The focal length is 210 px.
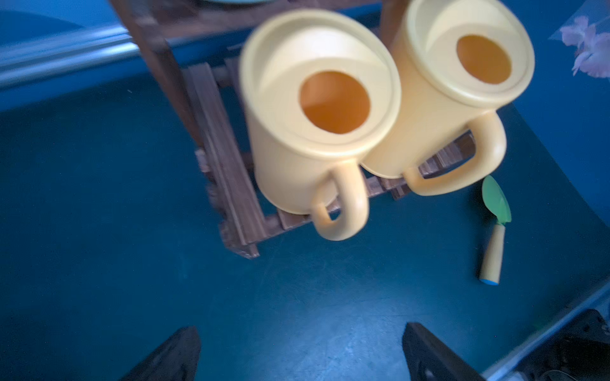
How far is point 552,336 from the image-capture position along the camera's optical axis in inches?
14.75

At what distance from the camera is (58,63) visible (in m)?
0.328

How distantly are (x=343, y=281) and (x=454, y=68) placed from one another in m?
0.302

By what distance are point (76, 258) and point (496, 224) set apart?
0.696 metres

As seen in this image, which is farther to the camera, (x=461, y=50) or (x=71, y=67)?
(x=71, y=67)

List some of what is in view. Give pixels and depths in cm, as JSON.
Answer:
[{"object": "green-and-yellow toy shovel", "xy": [494, 211], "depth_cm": 39.8}]

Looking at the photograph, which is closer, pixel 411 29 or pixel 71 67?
pixel 411 29

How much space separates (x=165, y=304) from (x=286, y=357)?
0.192 metres

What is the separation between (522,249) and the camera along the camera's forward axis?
40.5 cm

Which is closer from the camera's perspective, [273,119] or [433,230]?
[273,119]

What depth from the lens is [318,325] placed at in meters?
0.330

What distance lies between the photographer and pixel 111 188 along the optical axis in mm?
335

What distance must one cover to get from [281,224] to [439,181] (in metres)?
0.145

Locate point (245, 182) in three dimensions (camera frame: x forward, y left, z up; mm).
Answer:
(211, 56, 16)

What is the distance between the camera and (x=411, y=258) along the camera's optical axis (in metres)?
0.374

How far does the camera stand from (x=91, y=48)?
1.096 ft

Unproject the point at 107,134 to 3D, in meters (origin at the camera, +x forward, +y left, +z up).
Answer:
(0.354, 0.322, 0.104)

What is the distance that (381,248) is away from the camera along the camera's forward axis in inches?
14.61
